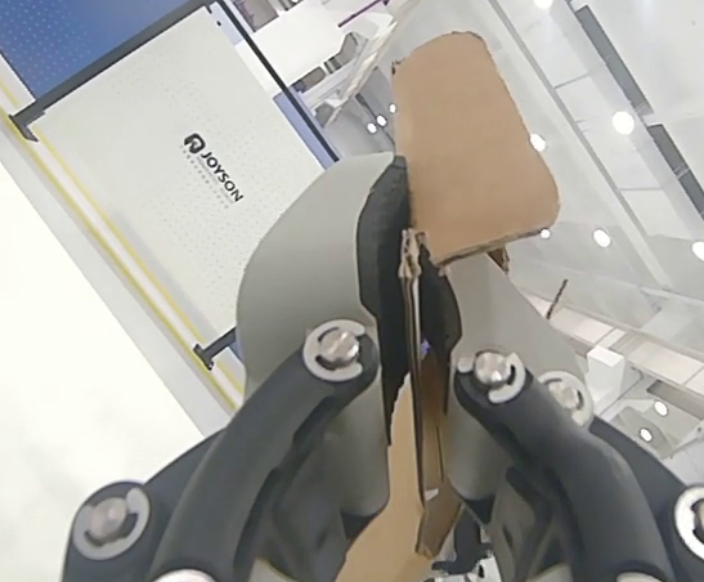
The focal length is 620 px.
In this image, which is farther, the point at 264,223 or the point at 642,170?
the point at 642,170

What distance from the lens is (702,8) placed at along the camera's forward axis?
4.127 meters

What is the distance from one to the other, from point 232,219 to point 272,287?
3107 millimetres

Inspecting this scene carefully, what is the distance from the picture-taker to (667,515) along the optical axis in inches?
2.89

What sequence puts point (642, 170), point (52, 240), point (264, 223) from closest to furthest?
1. point (52, 240)
2. point (264, 223)
3. point (642, 170)

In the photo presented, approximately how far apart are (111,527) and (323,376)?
0.101 feet

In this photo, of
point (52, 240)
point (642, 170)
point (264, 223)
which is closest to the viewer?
point (52, 240)

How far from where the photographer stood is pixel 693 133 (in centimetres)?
500.1

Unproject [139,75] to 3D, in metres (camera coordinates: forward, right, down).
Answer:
(2.986, -1.038, -1.047)

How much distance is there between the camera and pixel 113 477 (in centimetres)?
51.1

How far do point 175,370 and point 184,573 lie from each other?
2.917 meters

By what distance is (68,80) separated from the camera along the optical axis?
2.968 m

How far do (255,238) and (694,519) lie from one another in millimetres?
3159

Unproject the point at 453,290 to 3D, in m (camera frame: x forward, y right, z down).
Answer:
(0.108, 0.018, 0.000)

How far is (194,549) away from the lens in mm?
72

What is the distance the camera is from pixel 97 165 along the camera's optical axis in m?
3.082

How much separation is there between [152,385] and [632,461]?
0.675 m

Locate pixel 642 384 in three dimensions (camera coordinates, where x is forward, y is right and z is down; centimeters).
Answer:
(625.1, 301.0, 98.2)

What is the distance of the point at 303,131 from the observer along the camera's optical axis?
315.5 centimetres

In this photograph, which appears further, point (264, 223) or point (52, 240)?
point (264, 223)

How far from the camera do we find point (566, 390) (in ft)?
0.296

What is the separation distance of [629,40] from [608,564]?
577.3 cm
